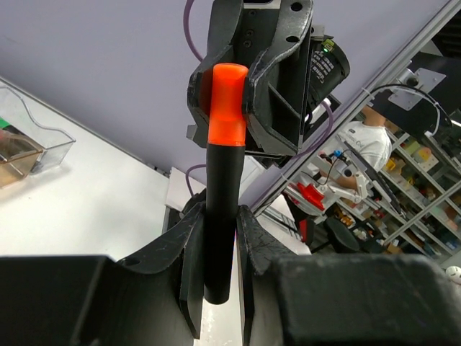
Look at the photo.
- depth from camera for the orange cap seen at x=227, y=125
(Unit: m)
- 0.115 meters
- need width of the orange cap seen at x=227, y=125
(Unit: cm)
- 1.3 centimeters
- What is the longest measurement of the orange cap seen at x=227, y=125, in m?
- 0.033 meters
